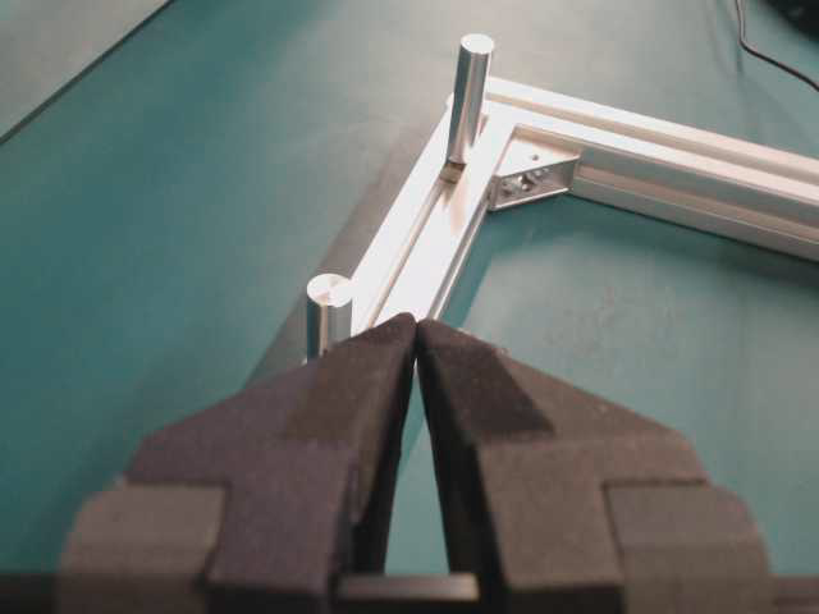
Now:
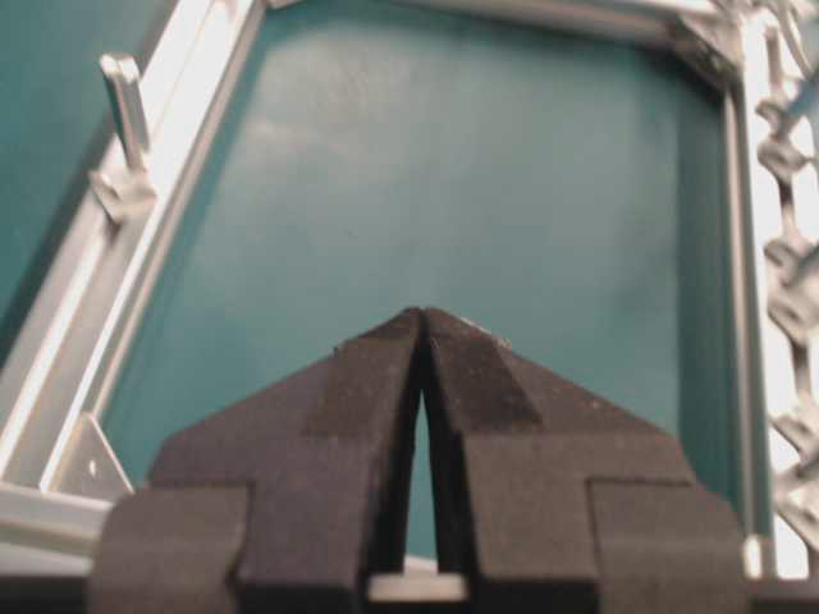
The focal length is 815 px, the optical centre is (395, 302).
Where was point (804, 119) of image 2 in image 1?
out of view
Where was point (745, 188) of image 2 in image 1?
out of view
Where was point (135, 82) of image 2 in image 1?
[350, 306]
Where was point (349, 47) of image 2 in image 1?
[592, 272]
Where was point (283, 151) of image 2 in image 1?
hidden
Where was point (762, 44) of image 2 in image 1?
out of view
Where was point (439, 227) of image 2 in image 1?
hidden
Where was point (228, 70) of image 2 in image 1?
[443, 287]
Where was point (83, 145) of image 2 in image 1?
[252, 362]
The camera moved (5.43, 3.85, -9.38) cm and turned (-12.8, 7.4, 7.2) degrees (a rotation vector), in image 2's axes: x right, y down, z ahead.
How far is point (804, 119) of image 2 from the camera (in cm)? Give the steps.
Same point in image 1: out of view, so can't triangulate
Estimated depth ≈ 37.3 cm
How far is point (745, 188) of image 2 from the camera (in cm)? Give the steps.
Same point in image 1: out of view, so can't triangulate
Estimated depth ≈ 36.8 cm
